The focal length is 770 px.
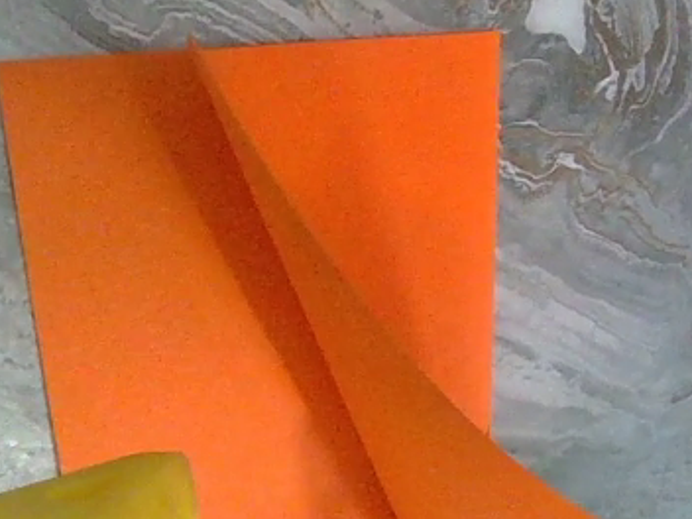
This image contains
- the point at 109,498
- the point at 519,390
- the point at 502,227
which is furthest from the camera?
the point at 519,390

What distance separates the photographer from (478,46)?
0.159 metres

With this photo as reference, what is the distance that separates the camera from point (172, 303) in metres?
0.137

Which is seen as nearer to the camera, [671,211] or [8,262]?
[8,262]

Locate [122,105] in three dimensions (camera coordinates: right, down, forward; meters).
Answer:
(-0.034, -0.024, 0.123)

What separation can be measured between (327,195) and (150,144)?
36 mm

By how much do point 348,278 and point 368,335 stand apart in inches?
0.71

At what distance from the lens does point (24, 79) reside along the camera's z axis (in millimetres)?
115

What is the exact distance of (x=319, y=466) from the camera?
0.165 meters

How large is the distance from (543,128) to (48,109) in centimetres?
10.8

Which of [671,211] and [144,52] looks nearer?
[144,52]

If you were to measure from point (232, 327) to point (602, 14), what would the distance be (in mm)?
114

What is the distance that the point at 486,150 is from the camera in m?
0.169

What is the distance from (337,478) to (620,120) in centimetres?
11.3

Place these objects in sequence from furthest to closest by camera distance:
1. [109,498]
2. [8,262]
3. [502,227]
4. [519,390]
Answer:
[519,390], [502,227], [8,262], [109,498]

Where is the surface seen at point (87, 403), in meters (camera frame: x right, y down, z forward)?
(-0.042, 0.023, 0.134)

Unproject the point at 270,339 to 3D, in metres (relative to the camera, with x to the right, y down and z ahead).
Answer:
(-0.014, 0.015, 0.150)

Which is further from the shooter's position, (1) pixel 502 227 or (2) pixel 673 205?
(2) pixel 673 205

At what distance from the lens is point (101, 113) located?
0.399 ft

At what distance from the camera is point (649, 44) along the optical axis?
7.52 inches

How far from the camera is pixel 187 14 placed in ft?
0.408

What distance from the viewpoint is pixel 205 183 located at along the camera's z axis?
0.440 ft

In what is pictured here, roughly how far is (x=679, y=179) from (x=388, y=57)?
0.114 m
